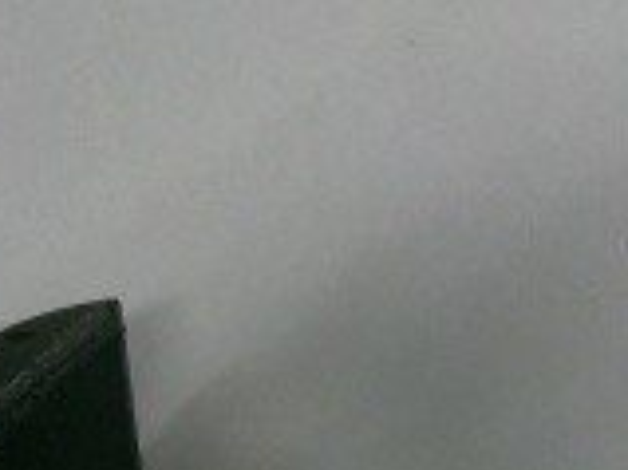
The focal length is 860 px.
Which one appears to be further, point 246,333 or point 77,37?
point 77,37

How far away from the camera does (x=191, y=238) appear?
0.387ft

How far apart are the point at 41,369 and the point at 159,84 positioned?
65 millimetres

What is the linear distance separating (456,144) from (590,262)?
0.084 feet

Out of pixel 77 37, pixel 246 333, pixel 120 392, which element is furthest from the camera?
pixel 77 37

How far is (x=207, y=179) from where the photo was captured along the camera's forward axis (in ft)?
0.40

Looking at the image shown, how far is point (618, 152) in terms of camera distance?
115 mm

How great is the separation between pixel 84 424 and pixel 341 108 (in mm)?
62

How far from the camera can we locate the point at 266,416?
105mm

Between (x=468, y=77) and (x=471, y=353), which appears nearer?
(x=471, y=353)

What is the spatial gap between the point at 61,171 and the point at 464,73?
5.8 cm

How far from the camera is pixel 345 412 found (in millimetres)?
103

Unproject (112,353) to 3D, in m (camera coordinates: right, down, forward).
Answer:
(-0.018, 0.011, 0.085)

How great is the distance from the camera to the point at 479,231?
0.369 ft

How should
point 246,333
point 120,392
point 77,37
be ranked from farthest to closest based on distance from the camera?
1. point 77,37
2. point 246,333
3. point 120,392

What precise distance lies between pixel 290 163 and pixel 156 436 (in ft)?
0.13

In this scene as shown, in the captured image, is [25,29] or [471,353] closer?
[471,353]

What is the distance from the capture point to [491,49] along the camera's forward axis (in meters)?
0.13

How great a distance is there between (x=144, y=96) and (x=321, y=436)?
0.190 ft

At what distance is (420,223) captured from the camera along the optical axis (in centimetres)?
11.4

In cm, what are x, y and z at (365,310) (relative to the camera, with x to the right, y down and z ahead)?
(0.7, 1.0, 10.9)

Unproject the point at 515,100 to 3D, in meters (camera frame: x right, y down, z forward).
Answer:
(0.029, -0.019, 0.122)

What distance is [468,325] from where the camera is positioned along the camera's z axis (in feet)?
0.35
